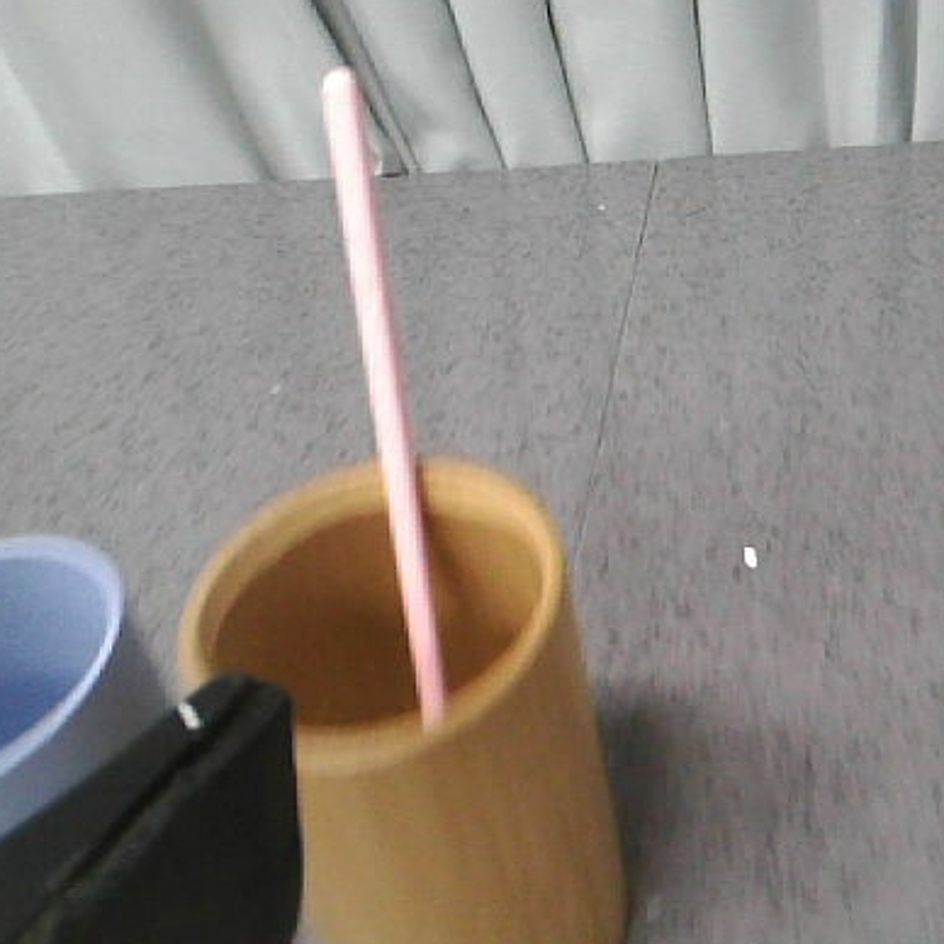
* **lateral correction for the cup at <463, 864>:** left
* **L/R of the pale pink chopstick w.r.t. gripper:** left
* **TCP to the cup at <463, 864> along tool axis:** 104 mm
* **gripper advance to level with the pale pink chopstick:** 173 mm
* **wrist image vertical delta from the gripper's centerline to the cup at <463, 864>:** down by 103 mm
